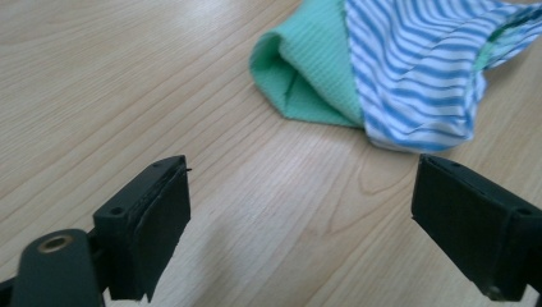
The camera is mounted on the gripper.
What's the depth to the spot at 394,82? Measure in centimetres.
15.7 centimetres or so.
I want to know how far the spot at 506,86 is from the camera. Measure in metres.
Its depth is about 0.174 metres.
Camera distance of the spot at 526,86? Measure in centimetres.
It's roughly 17.4 centimetres from the lens.
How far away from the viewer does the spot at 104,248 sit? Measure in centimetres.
I'd say 6.2 centimetres.
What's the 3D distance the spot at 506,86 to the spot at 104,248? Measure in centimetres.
They're about 22.8 centimetres apart.
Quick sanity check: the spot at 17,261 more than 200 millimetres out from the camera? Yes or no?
No
